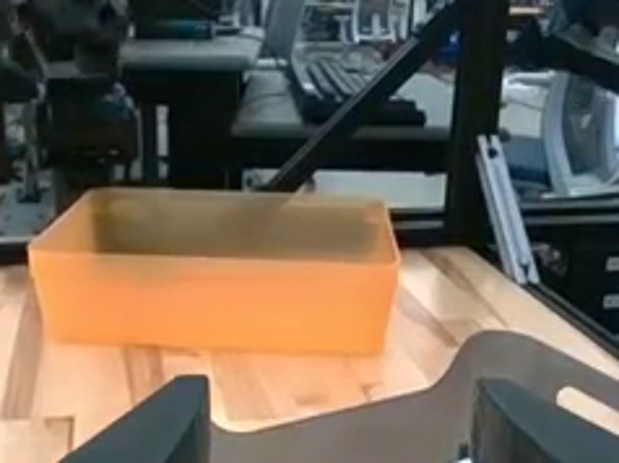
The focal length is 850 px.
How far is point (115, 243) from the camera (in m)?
0.713
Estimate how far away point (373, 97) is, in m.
0.779
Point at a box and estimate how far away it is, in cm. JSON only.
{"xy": [191, 269], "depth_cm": 55.9}
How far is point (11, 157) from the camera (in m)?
0.779
